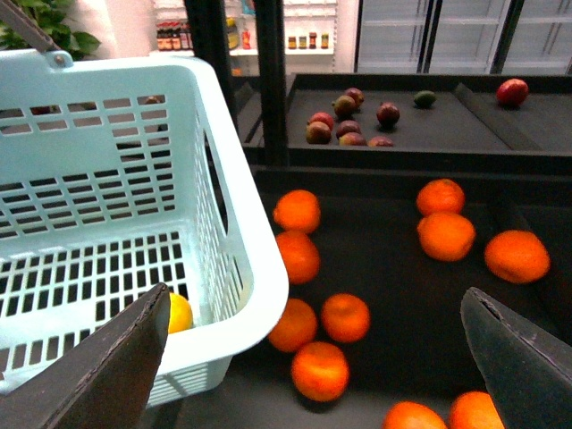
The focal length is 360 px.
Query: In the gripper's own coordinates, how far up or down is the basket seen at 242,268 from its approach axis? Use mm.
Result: 55 millimeters down
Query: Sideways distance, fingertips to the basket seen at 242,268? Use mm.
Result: 33 millimeters to the left
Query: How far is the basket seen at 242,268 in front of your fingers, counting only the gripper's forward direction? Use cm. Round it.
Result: about 8 centimeters
